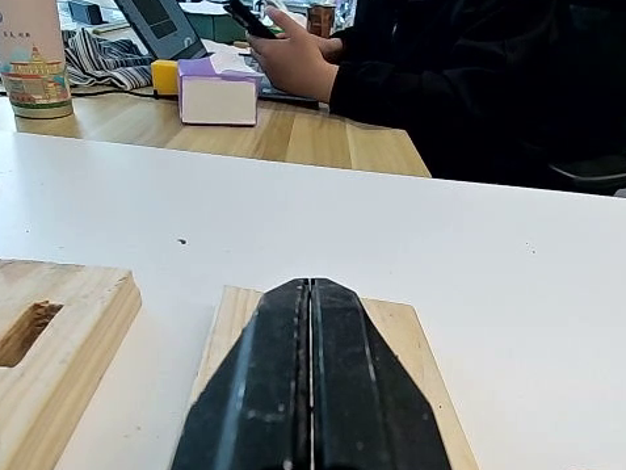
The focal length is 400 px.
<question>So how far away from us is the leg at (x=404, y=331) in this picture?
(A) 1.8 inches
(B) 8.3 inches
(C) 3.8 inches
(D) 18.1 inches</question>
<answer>(B)</answer>
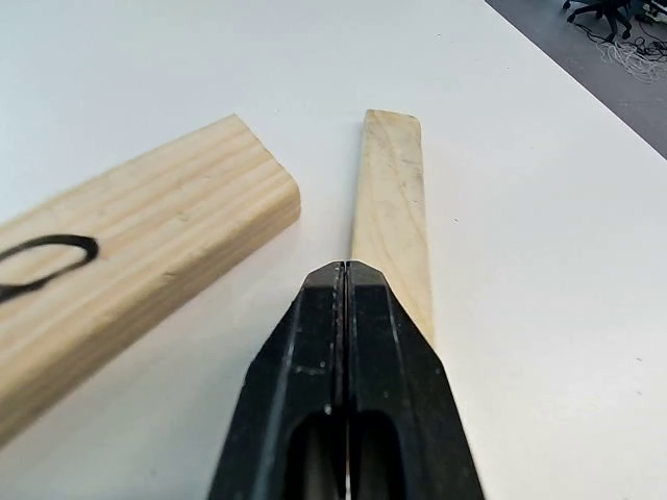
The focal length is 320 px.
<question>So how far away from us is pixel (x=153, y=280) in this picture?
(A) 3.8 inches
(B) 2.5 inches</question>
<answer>(A)</answer>
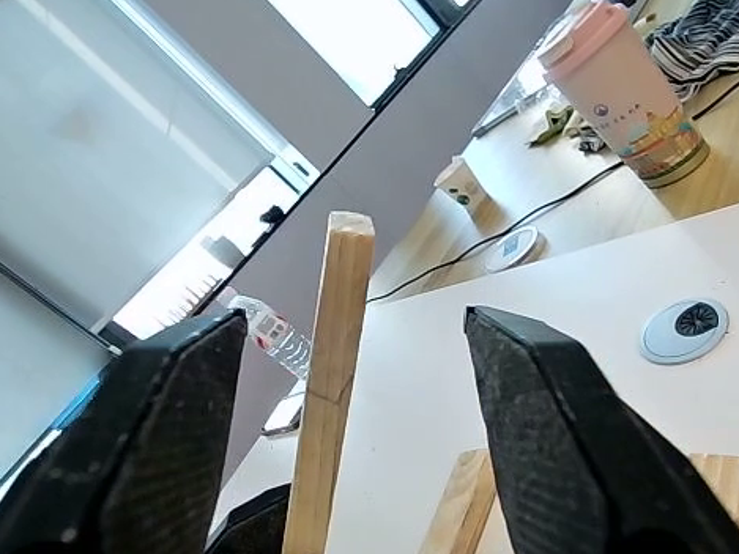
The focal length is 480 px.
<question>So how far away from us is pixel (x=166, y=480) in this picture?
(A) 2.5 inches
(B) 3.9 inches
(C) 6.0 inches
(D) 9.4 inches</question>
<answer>(A)</answer>
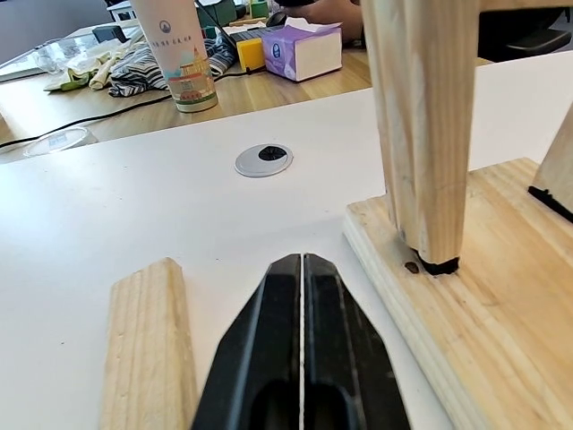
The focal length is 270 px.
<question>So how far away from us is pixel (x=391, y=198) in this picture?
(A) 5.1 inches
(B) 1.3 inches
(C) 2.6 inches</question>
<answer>(A)</answer>
